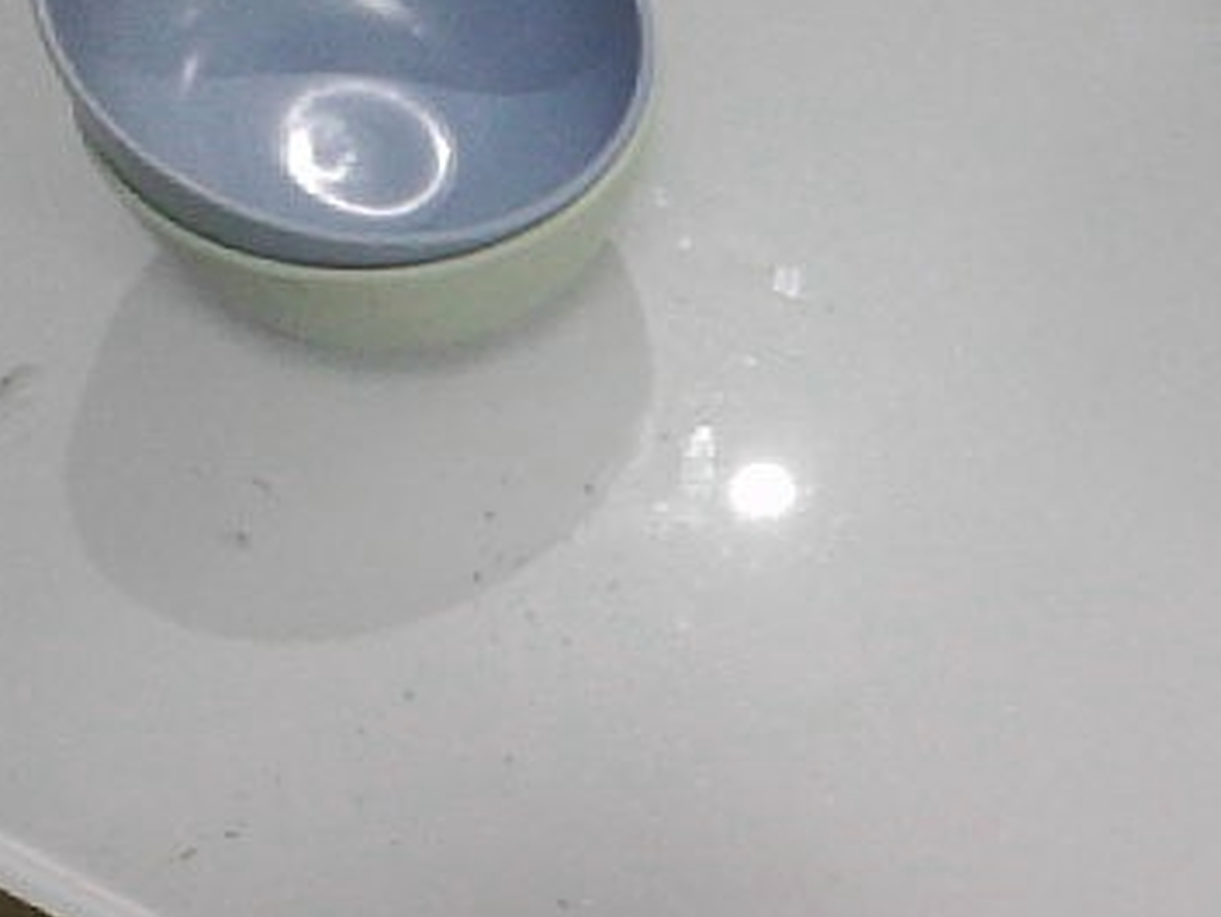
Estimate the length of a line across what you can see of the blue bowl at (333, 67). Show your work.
Actual size: about 12.9 cm
Opposite edges: (60, 70), (648, 70)
Size in the image = 648 - 60 = 588 px
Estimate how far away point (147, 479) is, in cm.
41.1
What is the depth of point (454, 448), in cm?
42.1
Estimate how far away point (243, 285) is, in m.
0.38
